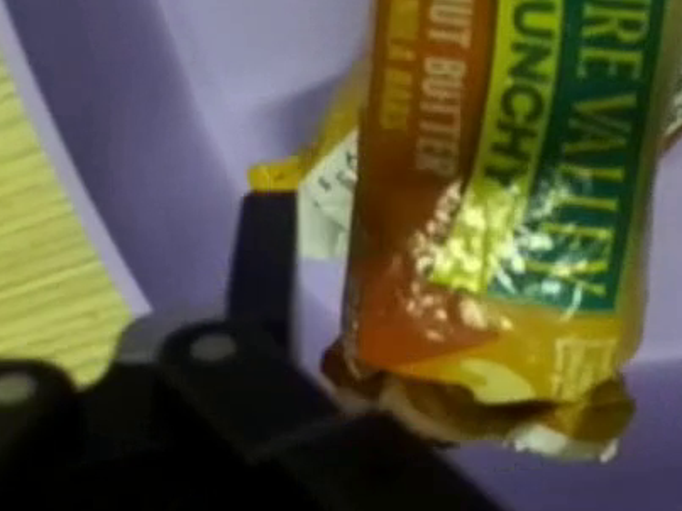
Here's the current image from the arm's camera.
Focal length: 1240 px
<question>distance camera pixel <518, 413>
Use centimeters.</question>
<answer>about 17.1 centimeters</answer>
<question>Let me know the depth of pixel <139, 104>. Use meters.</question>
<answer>about 0.215 meters</answer>
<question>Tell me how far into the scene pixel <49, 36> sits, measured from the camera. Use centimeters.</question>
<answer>about 19.7 centimeters</answer>
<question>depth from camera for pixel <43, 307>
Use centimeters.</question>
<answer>about 25.7 centimeters</answer>
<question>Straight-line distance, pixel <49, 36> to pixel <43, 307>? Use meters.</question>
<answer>about 0.077 meters</answer>
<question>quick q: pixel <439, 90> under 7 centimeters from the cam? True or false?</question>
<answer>false</answer>
